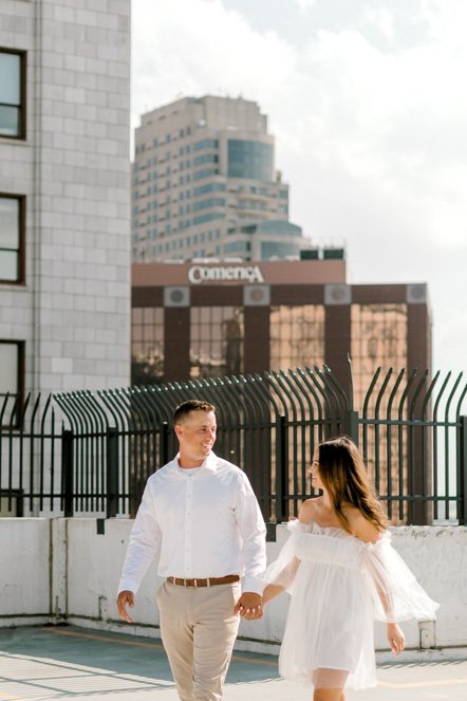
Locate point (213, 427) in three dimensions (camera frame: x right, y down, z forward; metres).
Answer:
(-0.10, 0.39, 7.02)

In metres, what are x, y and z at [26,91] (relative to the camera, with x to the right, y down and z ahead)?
(-4.65, -5.82, 31.21)

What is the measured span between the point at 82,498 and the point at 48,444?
1301cm

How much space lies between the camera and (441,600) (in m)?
13.6

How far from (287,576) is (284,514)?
7.27 m

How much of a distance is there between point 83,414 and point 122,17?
16.3 meters

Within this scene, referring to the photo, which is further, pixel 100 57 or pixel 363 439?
pixel 100 57

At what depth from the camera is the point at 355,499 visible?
662 cm

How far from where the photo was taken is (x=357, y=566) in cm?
662

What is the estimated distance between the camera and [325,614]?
6.54 metres

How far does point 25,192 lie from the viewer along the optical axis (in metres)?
31.1

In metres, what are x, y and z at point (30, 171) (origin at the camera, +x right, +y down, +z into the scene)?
(-4.59, -4.02, 31.19)

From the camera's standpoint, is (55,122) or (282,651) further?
(55,122)

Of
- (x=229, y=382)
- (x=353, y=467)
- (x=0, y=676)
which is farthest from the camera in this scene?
(x=229, y=382)

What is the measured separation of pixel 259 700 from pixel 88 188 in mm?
22349

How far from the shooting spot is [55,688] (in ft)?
37.9

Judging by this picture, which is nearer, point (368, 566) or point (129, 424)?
point (368, 566)

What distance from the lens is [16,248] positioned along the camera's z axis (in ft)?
103

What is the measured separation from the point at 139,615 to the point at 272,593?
31.8ft

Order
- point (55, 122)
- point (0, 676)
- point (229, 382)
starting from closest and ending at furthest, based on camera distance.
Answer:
point (0, 676), point (229, 382), point (55, 122)

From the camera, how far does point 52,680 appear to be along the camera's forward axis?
1214 cm

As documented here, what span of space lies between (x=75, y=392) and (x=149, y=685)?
7335 mm

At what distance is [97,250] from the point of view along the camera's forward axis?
31.8 metres
